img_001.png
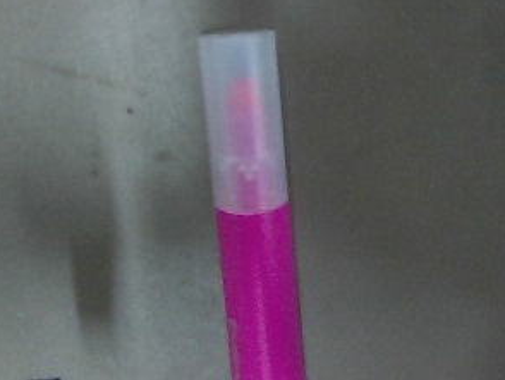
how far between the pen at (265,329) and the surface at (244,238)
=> Best guess: 2 centimetres.
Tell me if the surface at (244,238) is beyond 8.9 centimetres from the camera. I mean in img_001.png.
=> Yes.
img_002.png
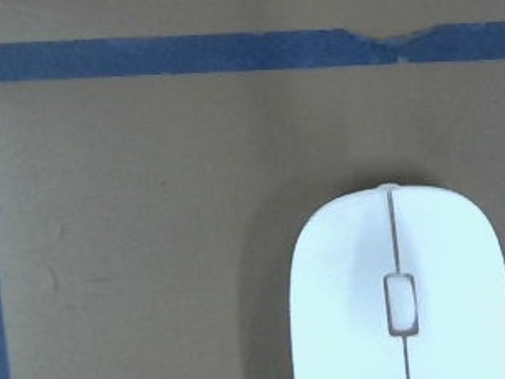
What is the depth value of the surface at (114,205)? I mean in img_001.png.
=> Close to 17 centimetres.
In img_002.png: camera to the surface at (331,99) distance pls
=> About 20 centimetres.
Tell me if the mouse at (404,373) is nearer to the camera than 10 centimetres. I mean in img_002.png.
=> No.
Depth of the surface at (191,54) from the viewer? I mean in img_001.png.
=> Roughly 16 centimetres.
